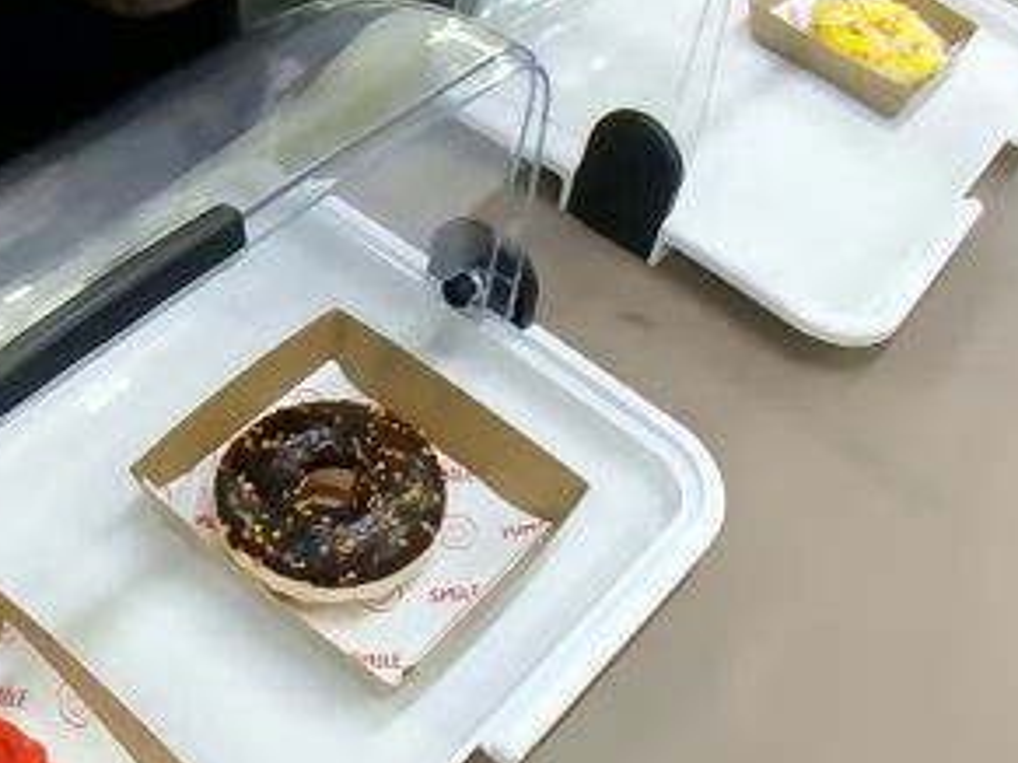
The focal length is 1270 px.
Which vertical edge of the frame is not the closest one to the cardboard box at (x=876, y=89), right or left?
Left.
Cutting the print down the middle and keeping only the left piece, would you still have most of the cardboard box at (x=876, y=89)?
No.
